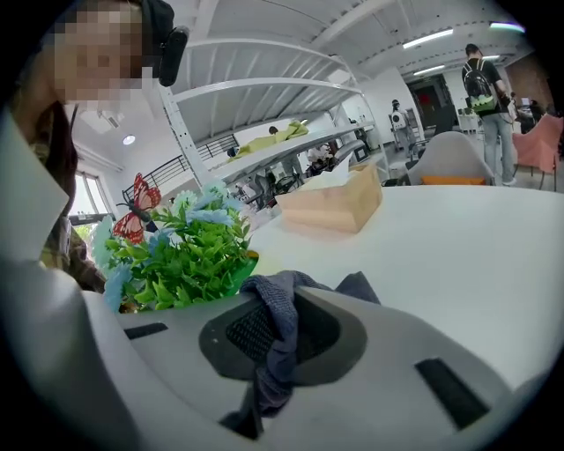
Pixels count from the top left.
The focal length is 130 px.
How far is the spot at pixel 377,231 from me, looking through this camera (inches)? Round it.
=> 7 in.
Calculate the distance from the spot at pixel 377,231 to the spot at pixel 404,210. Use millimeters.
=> 70 mm.
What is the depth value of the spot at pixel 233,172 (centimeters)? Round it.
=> 54 cm.
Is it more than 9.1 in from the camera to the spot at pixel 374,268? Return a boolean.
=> False
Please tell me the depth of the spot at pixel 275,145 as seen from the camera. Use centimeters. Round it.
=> 63 cm.
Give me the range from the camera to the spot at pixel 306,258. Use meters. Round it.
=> 0.21 m.
